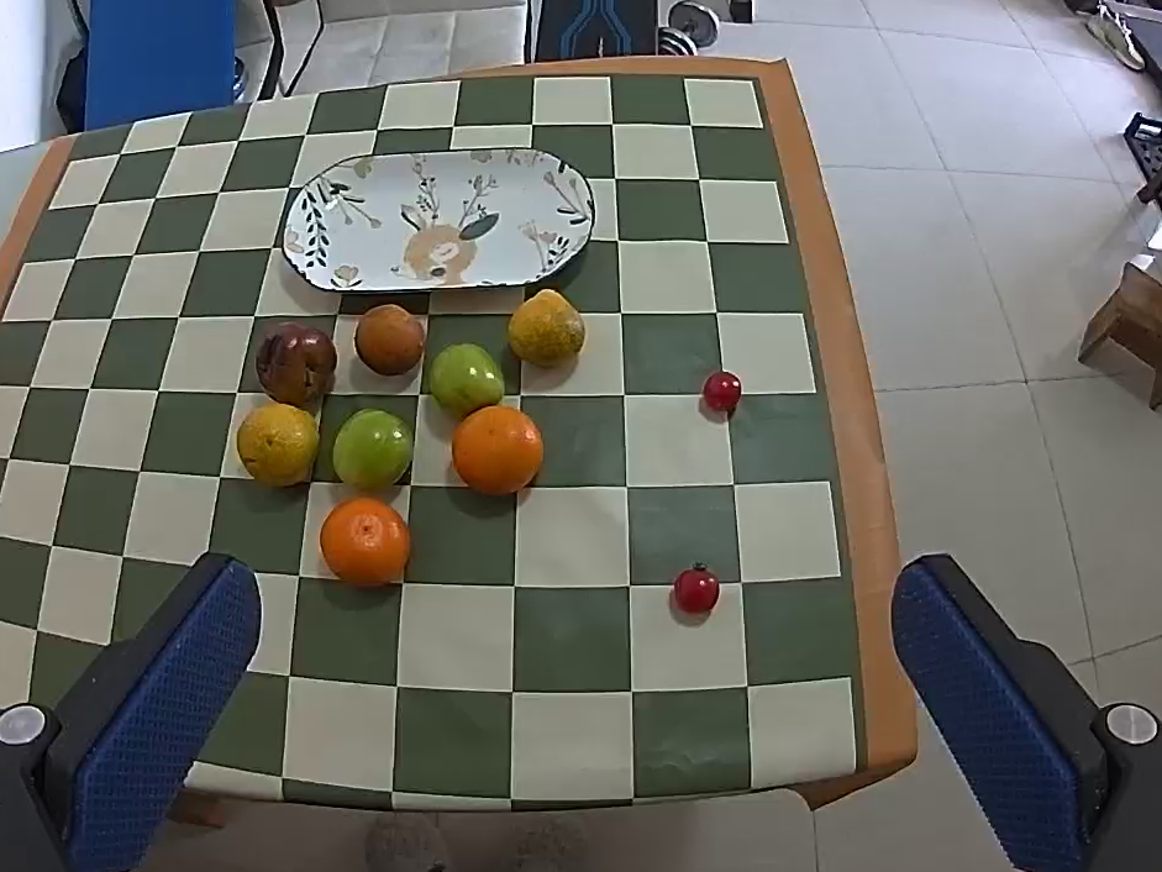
Q1. I'm about to grab the smaller orange at pixel (494,447). How wide is it? [mm]
A1. 64

Q2. How long is the oval patterned plate at pixel (446,219) physically? [mm]
A2. 284

Q3. Tell me: the small wooden stool at pixel (1146,319) or the smaller orange at pixel (494,447), which is nearer the camera?
A3. smaller orange

